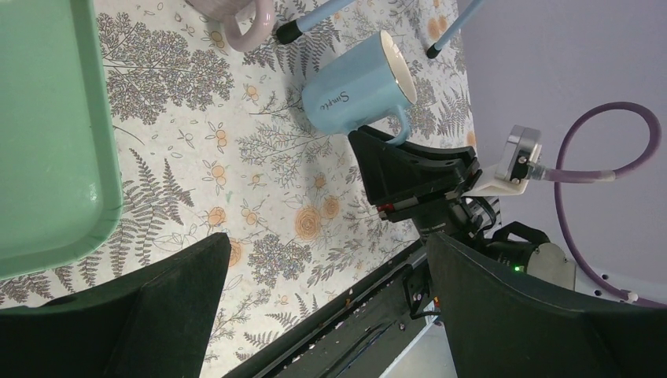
With the gripper not moving, is it right or left that the light blue mug must go in the image to align with it?
left
Which way in the image, up or down, should the robot move the tray at (61, 198) to put it at the light blue mug?
up
Relative to the light blue mug, tell me if the tray at (61, 198) is right or left in the image.
left
do the fingertips undershoot the light blue mug when the gripper goes 9 cm forward? Write 1 for yes and 0 for no.
1
